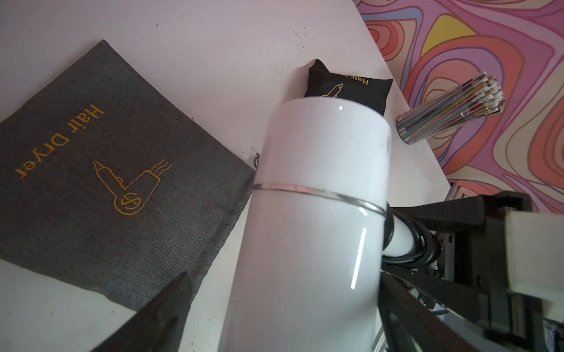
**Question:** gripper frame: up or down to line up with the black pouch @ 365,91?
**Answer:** up

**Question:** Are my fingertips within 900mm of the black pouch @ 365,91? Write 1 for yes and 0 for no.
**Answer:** 1

